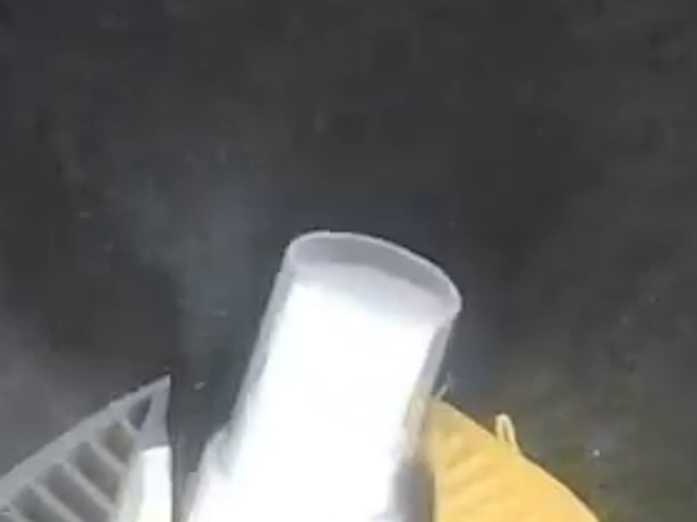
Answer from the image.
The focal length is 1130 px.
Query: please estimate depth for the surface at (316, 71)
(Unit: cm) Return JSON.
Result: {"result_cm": 11.3}
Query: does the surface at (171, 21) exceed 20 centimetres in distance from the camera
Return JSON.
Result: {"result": false}
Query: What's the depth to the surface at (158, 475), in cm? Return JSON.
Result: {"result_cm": 11.4}
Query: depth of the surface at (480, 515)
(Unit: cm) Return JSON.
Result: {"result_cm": 10.8}
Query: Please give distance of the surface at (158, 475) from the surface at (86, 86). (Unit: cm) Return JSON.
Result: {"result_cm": 4.0}
